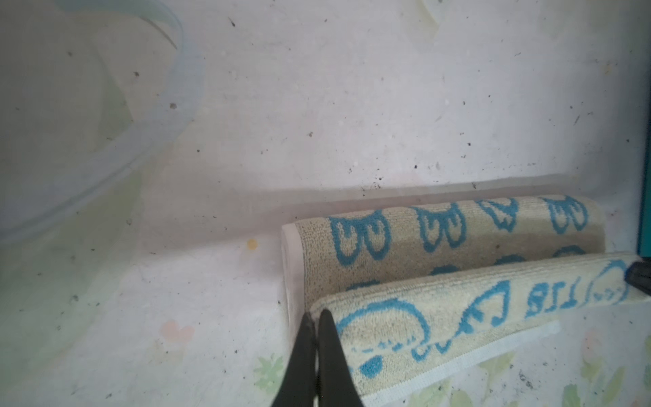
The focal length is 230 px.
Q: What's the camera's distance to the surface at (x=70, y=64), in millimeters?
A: Around 102 mm.
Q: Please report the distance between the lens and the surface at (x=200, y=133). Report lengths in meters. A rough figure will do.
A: The surface at (x=200, y=133) sits about 0.12 m away.
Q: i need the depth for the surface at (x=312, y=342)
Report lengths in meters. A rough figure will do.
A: 0.08 m.
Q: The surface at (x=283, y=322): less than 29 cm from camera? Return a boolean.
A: True
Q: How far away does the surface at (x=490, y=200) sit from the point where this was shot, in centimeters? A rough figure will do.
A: 17 cm or so.
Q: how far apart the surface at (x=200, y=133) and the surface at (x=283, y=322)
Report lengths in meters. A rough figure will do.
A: Around 0.11 m, point to point.
